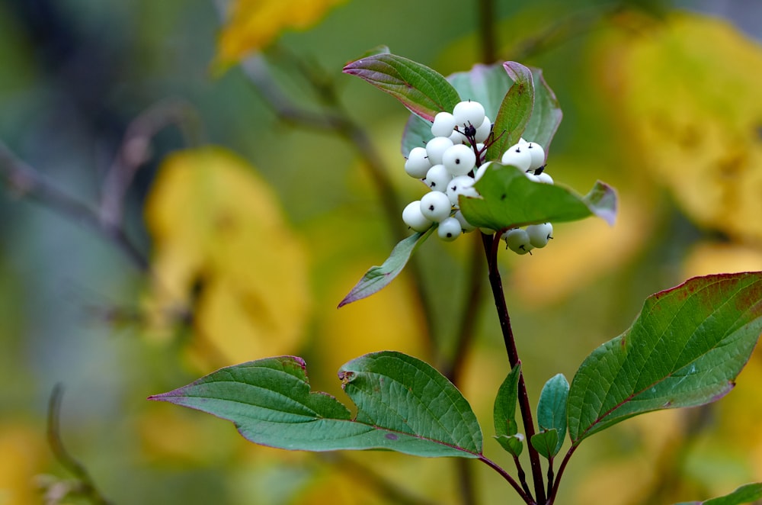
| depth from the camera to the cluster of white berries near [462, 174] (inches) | 9.3 |
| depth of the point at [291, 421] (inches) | 9.3 |
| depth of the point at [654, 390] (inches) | 9.4 |
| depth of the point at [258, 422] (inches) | 9.2 |
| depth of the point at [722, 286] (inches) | 9.1 |
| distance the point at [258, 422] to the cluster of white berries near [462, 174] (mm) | 72 |
